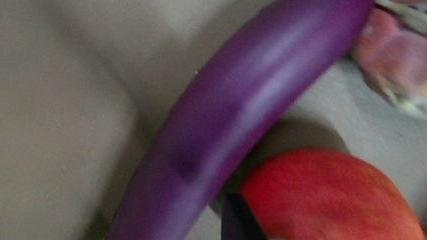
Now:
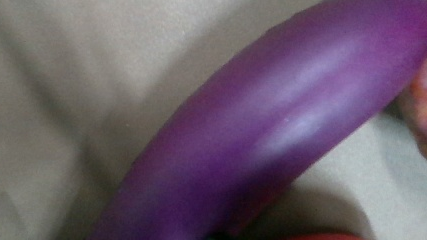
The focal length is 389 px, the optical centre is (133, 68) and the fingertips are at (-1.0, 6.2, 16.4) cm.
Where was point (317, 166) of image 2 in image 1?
[298, 104]
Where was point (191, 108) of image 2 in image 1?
[198, 83]
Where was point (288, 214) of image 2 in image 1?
[281, 137]
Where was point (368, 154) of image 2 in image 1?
[337, 91]
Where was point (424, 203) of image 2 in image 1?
[385, 125]
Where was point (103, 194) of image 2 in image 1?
[143, 142]
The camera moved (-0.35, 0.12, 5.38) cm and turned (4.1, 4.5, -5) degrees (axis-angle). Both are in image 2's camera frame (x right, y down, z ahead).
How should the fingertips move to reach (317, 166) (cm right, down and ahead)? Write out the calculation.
In image 1: (298, 104)
Lens distortion: small
Without the rotation = (298, 104) rotated by (-4.1, -4.5, 5) degrees = (260, 144)
Disparity in x = 260 - 317 = -57 px
Pixels from centre = 260 - 133 = 127 px
Depth = (focal length × move right - pixels from centre × move ahead) / disparity = (389 × (-0.35) - 127 × 5.38) / (-57) = (-136.15 - 683.26) / (-57) = -819.41 / (-57) = 14.4 cm
Right of the camera = (x - centre x) × depth / focal length = (317 - 133) × 14.4 / 389 = 6.8 cm
Down from the camera = (y - centre y) × depth / focal length = (166 - 68) × 14.4 / 389 = 3.6 cm
From the fingertips = (right, down, depth) - fingertips = (6.8, 3.6, 14.4) - (-1.0, 6.2, 16.4) = (7.8, -2.6, -2.0) cm
Between the fingers? no
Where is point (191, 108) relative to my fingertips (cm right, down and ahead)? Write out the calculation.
In image 1: (198, 83)
Lens distortion: small
Without the rotation = (198, 83) rotated by (-4.1, -4.5, 5) degrees = (164, 115)
Disparity in x = 164 - 191 = -27 px
Pixels from centre = 164 - 133 = 31 px
Depth = (focal length × move right - pixels from centre × move ahead) / disparity = (389 × (-0.35) - 31 × 5.38) / (-27) = (-136.15 - 166.78) / (-27) = -302.93 / (-27) = 11.2 cm
Right of the camera = (x - centre x) × depth / focal length = (191 - 133) × 11.2 / 389 = 1.7 cm
Down from the camera = (y - centre y) × depth / focal length = (108 - 68) × 11.2 / 389 = 1.2 cm
From the fingertips = (right, down, depth) - fingertips = (1.7, 1.2, 11.2) - (-1.0, 6.2, 16.4) = (2.7, -5.0, -5.2) cm
Between the fingers? no
